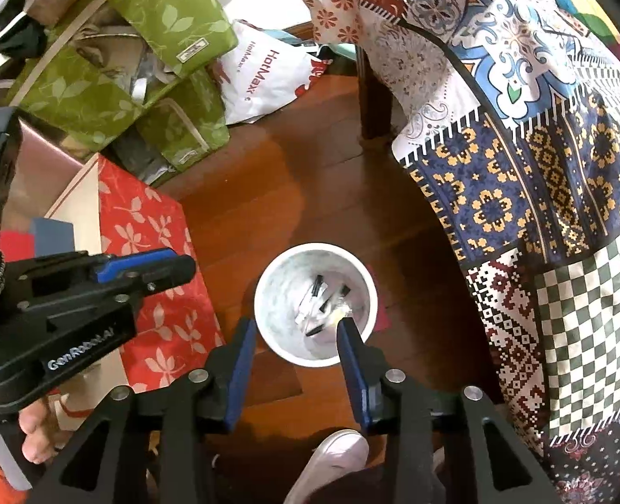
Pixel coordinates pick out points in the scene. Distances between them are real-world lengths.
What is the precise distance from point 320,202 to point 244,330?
54.9 cm

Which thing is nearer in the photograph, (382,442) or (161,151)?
(382,442)

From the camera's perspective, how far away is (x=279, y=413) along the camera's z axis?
1.752ft

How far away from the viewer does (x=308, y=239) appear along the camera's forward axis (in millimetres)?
614

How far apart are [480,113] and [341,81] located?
2.255 ft

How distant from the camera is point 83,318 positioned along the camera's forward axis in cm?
6.8

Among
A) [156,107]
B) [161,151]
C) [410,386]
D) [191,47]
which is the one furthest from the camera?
[161,151]

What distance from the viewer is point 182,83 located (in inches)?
18.83

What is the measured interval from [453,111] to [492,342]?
0.233 m

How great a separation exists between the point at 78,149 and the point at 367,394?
0.653 meters

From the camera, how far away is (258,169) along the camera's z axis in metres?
0.679

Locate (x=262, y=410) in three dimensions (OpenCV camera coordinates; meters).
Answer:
(-0.109, 0.376, 0.542)

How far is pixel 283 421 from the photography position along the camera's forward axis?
0.528 m

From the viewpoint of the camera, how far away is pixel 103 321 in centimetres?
7.4

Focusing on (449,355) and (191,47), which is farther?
(449,355)

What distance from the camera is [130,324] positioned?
8.6 centimetres

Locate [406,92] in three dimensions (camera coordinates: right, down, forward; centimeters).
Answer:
(11.9, -19.2, 26.3)

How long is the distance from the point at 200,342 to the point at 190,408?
0.493 meters

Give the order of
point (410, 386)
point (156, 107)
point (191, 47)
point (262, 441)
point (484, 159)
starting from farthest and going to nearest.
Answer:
point (262, 441), point (156, 107), point (191, 47), point (484, 159), point (410, 386)

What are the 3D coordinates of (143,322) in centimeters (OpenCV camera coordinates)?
(-26.8, 11.3, 35.7)

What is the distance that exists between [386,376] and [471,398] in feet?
0.100

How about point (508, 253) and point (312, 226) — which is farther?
point (312, 226)

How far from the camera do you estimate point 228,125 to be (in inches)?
28.89
